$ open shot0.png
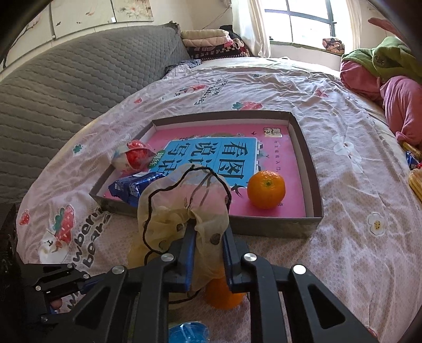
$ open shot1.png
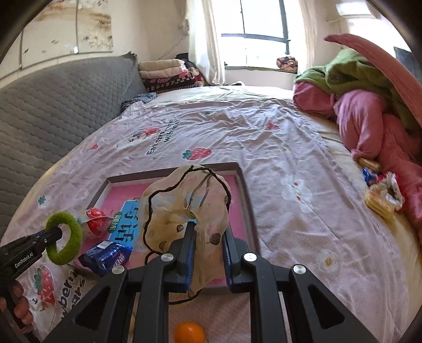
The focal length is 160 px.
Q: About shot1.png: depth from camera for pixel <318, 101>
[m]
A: 0.577 m
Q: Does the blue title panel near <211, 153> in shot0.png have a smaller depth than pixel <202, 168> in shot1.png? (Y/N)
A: N
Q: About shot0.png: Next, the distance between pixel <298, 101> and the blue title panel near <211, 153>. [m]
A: 0.314 m
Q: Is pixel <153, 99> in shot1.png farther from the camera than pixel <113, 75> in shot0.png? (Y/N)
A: Y
